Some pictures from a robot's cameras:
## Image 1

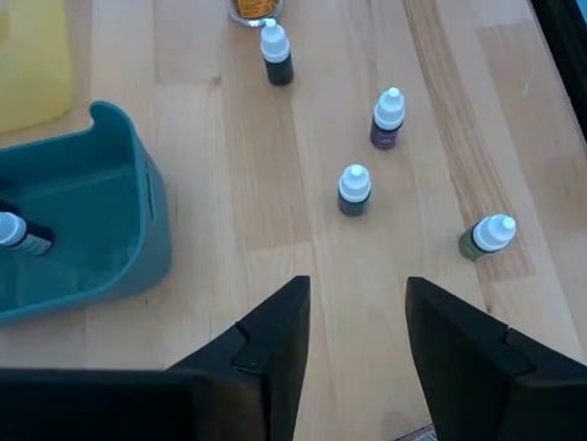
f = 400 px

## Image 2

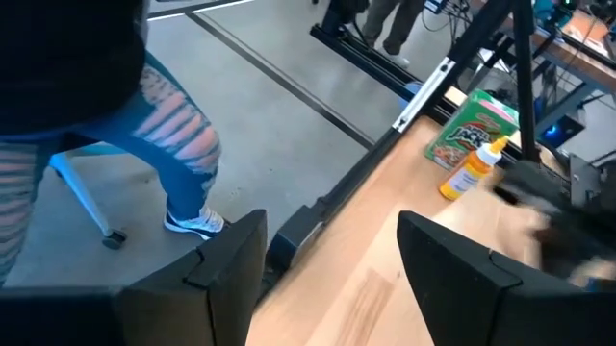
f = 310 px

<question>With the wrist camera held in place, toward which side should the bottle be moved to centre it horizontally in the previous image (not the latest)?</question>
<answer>Right.</answer>
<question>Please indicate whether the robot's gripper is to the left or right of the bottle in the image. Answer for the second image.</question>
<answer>Left.</answer>
